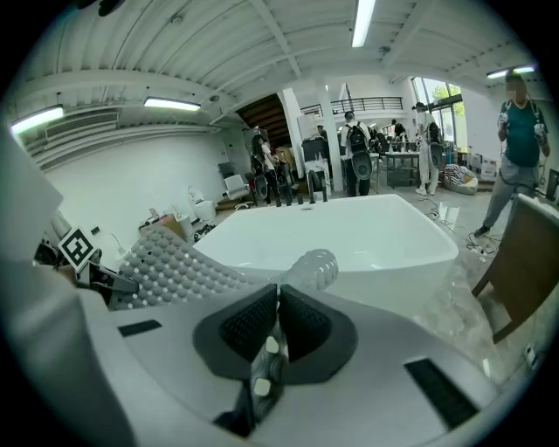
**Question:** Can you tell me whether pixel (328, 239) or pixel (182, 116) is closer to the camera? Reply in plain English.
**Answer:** Pixel (328, 239), I think.

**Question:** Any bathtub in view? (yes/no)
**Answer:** Yes

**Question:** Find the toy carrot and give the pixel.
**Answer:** I can't answer that: there isn't a toy carrot in the photo.

